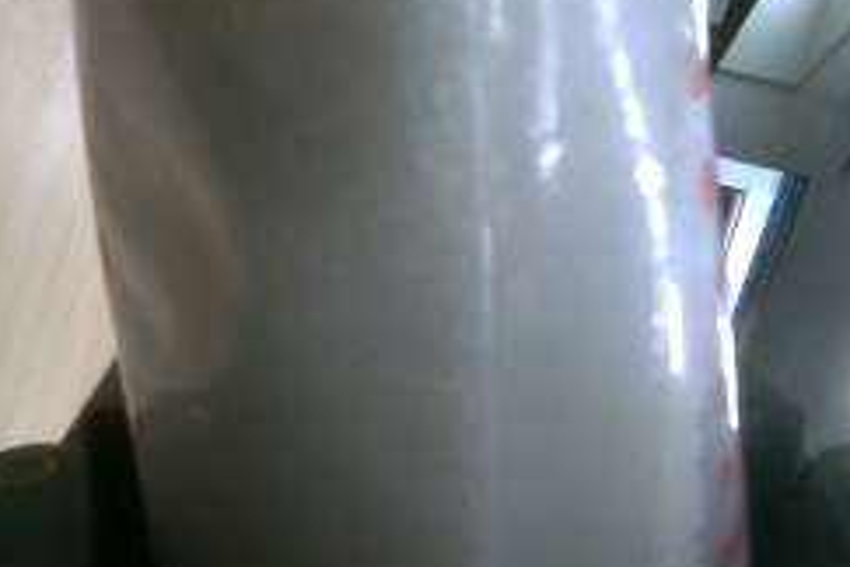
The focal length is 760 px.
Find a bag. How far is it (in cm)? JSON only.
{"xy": [418, 246], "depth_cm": 5.8}
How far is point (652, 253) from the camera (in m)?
0.062
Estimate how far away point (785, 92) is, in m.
3.472
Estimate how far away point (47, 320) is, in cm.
28.0
